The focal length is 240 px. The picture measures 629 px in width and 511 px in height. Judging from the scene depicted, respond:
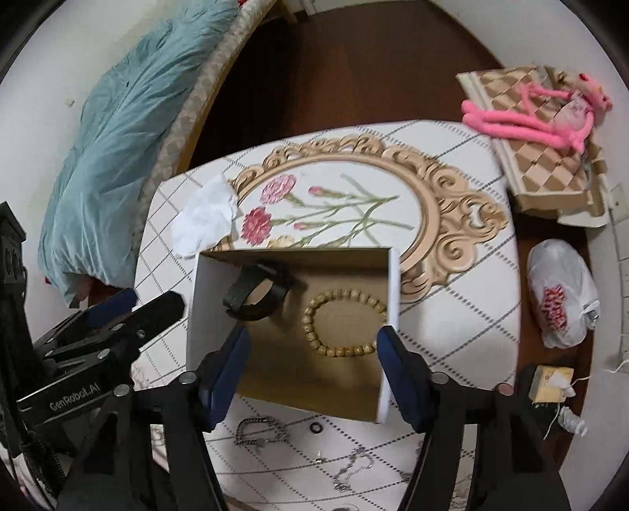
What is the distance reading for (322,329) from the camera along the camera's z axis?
22.5 centimetres

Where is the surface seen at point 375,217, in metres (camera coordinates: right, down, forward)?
(0.062, -0.049, 0.229)

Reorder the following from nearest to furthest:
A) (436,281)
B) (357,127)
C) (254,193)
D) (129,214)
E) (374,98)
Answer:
(436,281), (357,127), (254,193), (129,214), (374,98)

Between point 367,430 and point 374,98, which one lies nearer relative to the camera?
point 367,430

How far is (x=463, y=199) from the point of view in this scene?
0.20 metres

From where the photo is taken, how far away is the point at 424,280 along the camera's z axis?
20.2 cm

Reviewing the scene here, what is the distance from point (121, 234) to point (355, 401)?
46.3 centimetres

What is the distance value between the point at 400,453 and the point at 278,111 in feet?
3.90

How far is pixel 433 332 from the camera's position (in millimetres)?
190

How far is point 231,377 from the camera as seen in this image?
0.09 meters

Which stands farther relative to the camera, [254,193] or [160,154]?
[160,154]

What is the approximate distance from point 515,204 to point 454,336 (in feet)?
1.47

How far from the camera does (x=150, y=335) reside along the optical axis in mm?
108

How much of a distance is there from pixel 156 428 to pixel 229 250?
374 millimetres

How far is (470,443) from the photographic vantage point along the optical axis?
0.15 meters

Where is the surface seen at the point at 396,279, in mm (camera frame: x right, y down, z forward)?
(52, 7, 145)

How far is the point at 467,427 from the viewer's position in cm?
15.5

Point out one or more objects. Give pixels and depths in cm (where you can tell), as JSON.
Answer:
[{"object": "thin silver chain", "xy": [352, 470]}, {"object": "pink plush toy", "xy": [571, 120]}, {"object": "small black ring", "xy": [314, 427]}, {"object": "teal cover", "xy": [117, 129]}, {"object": "table", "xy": [472, 298], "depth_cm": 18.2}, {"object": "silver chain bracelet", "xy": [259, 431]}]
